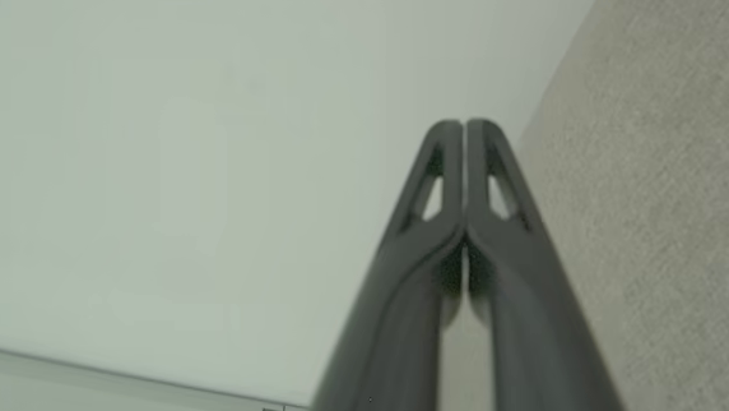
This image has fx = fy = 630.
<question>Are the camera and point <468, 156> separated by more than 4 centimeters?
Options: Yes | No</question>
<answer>Yes</answer>
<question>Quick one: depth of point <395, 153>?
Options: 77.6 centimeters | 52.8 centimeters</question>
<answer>77.6 centimeters</answer>
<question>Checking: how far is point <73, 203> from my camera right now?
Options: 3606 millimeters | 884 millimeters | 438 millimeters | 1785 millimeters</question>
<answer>884 millimeters</answer>
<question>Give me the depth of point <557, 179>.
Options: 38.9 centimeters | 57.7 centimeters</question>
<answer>38.9 centimeters</answer>
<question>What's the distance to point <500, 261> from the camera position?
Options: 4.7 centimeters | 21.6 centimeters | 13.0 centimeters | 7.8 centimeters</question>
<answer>7.8 centimeters</answer>
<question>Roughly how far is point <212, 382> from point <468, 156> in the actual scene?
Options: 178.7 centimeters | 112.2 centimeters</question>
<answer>112.2 centimeters</answer>
